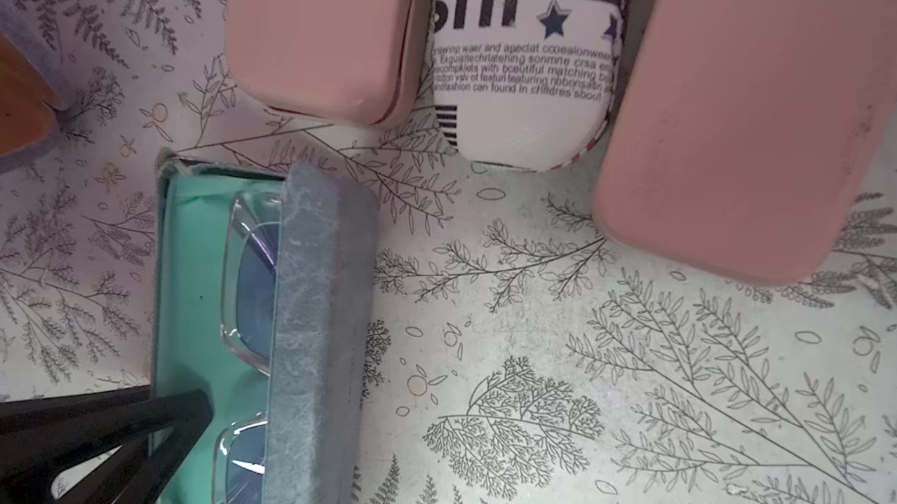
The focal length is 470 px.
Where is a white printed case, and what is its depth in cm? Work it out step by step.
Position in the image: (528, 42)
Edges: (432, 24), (622, 41)
Apparent size = √((622 - 432)² + (41 - 24)²) = 191 px
Real size ≈ 6.4 cm
Depth = focal length × real size / apparent size = 470 × 6.4 / 191 = 15.7 cm
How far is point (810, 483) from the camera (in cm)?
18.2
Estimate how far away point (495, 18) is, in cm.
15.3
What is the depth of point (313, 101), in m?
0.179
